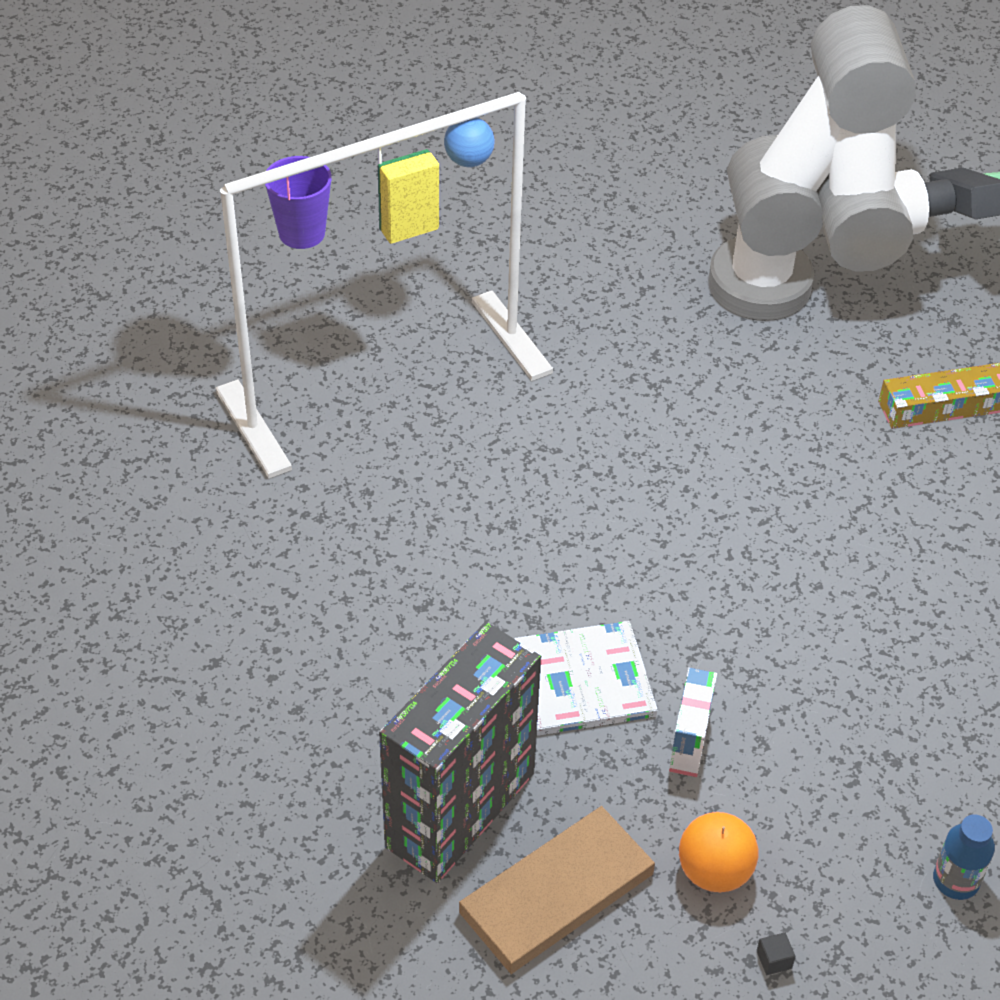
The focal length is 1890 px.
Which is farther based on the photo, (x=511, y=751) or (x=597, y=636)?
(x=597, y=636)

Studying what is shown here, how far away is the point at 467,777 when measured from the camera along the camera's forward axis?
5.920ft

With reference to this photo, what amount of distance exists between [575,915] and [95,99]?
1.458 metres

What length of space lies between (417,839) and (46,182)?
1.189 metres

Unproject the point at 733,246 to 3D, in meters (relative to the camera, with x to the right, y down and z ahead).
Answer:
(0.305, -0.331, 2.469)

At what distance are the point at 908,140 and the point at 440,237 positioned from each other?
0.696 meters

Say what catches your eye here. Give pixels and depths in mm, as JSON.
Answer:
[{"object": "box", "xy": [459, 750], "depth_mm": 1751}]

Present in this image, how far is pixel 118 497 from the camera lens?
2.208 meters

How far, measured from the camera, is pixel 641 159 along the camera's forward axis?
2638 mm

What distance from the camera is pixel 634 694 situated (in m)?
2.023

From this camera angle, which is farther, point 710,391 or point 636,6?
point 636,6

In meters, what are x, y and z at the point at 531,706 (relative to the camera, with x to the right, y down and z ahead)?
(0.031, 0.203, 1.859)

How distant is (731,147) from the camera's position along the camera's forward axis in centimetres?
265.9

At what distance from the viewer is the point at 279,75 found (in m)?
2.747

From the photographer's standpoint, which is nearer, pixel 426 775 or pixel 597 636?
pixel 426 775

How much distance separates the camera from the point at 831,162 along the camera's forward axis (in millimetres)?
2278

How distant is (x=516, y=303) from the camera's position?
92.38 inches

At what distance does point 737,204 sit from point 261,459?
2.184 ft
